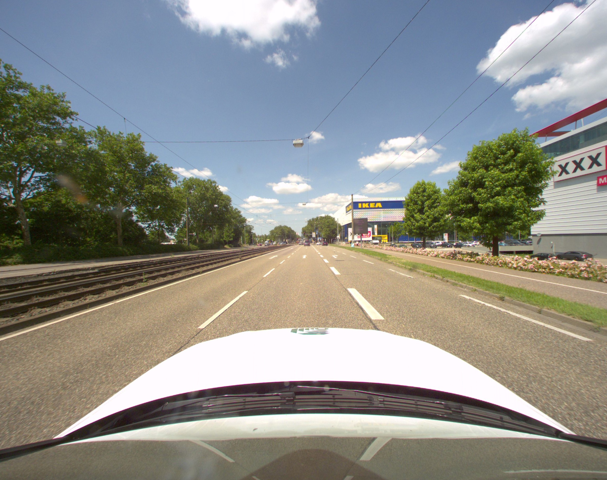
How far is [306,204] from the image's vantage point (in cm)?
4264

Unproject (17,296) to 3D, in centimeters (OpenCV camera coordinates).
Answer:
(-806, 158, 664)

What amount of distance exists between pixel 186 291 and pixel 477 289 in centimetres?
887

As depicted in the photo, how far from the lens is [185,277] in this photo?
33.0 ft

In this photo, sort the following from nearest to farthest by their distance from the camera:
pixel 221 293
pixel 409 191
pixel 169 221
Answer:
pixel 221 293
pixel 409 191
pixel 169 221

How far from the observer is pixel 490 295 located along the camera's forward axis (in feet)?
20.3

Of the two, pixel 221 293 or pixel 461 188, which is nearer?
pixel 221 293

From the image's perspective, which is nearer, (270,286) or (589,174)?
(270,286)

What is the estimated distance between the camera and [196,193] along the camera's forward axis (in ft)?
168

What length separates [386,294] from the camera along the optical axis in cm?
643

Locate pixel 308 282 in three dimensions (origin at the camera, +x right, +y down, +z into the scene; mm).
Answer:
(206, 1535, 8436)

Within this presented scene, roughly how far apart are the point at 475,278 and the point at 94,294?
1249 cm

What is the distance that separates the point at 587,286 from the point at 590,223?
2450 inches

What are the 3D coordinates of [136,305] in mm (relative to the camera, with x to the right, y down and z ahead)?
(-4199, 1614, 5868)

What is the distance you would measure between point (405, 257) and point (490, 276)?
10589 millimetres

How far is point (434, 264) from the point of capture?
528 inches

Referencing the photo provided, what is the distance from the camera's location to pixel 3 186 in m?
23.7

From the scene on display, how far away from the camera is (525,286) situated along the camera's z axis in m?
6.73

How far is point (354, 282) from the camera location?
26.9ft

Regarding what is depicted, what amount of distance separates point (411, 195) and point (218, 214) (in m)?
54.3

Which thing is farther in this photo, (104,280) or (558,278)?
(104,280)

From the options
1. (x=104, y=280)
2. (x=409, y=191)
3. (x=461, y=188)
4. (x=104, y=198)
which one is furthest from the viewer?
(x=104, y=198)

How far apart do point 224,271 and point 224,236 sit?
2710 inches
